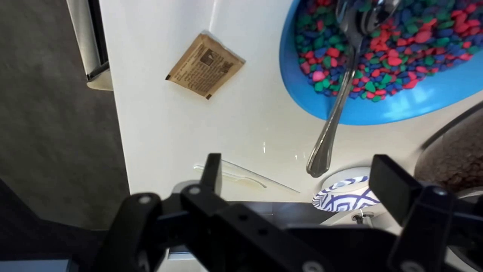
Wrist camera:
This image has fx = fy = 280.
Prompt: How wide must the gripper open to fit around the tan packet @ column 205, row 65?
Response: Maybe 0.049 m.

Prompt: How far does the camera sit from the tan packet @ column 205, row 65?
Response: That's 0.247 m.

